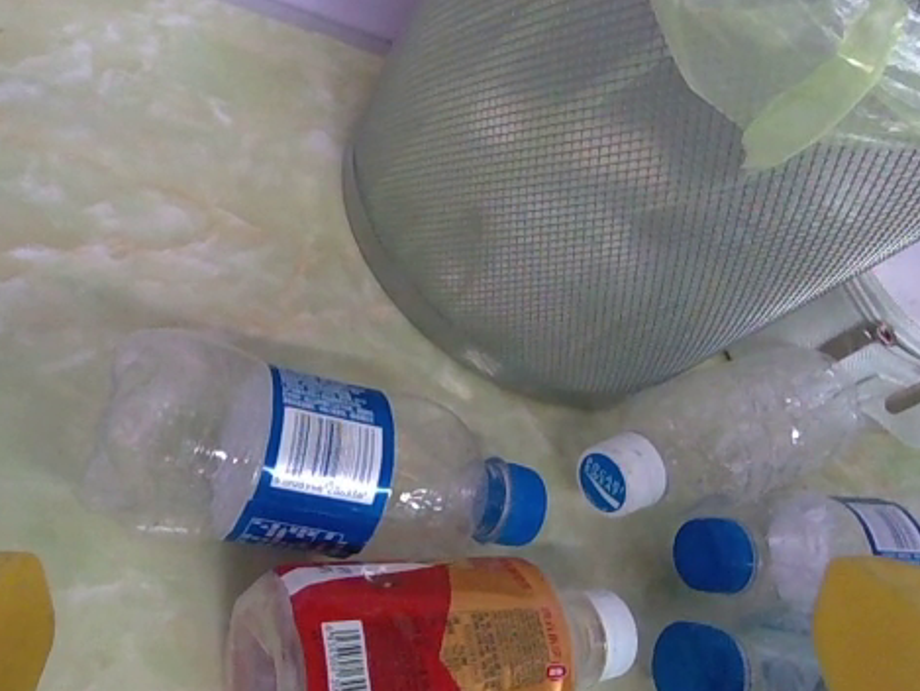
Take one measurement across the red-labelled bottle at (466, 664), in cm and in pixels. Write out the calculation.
Actual size ≈ 13.4 cm
Edge pixels: (230, 676), (634, 656)
Size in the image = sqrt((634 - 230)^2 + (676 - 656)^2) = 404 px
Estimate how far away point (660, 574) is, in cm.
33.8
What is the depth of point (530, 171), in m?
0.269
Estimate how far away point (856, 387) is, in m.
0.389
